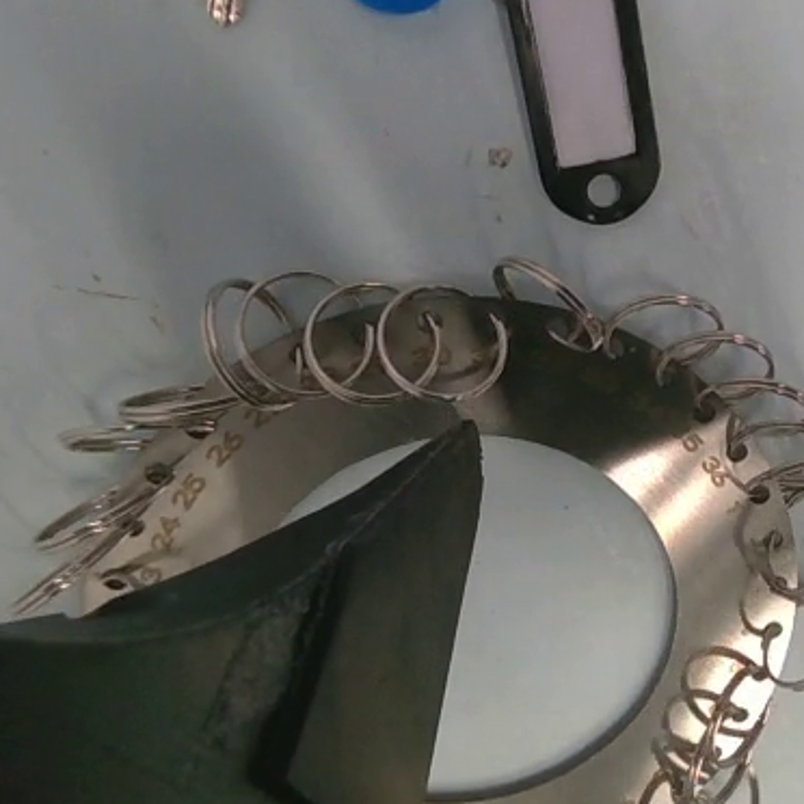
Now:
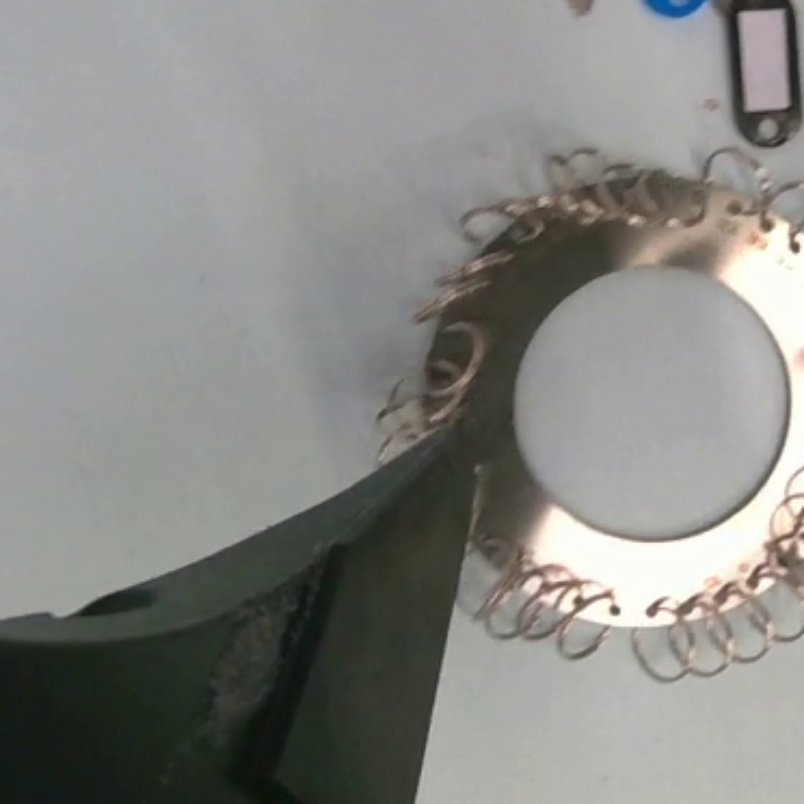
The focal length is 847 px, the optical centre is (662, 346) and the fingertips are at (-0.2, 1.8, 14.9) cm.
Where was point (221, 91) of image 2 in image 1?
out of view
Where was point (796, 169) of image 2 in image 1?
[654, 265]
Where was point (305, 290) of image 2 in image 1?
out of view
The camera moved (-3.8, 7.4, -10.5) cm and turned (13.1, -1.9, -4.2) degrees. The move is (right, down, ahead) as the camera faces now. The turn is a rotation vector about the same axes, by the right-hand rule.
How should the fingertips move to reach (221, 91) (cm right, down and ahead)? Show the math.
In image 1: out of view, so can't triangulate
Depth ≈ 23.6 cm
Right of the camera = (x − centre x) × depth / focal length = (221 − 662) × 23.6 / 847 = -12.3 cm
Down from the camera = (y − centre y) × depth / focal length = (91 − 346) × 23.6 / 847 = -7.1 cm
Offset = (right, down, depth) − fingertips = (-12.3, -7.1, 23.6) − (-0.2, 1.8, 14.9) = (-12.1, -8.9, 8.7) cm
Between the fingers? no
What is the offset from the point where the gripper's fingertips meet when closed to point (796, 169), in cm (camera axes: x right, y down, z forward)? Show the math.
In image 1: (654, 265)
Lens distortion: small
With the camera's turn undone = (654, 265) rotated by (-13.1, 1.9, 4.2) degrees = (681, 460)
Parallax in y = 460 − 169 = 291 px
Pixels from centre = 460 − 346 = 114 px
Depth = (focal length × move down − pixels from centre × move ahead) / parallax = (847 × 7.4 − 114 × (-10.5)) / 291 = (6267.8 − (-1197)) / 291 = 7464.8 / 291 = 25.7 cm
Right of the camera = (x − centre x) × depth / focal length = (796 − 662) × 25.7 / 847 = 4.1 cm
Down from the camera = (y − centre y) × depth / focal length = (169 − 346) × 25.7 / 847 = -5.4 cm
Offset = (right, down, depth) − fingertips = (4.1, -5.4, 25.7) − (-0.2, 1.8, 14.9) = (4.3, -7.2, 10.8) cm
Between the fingers? no
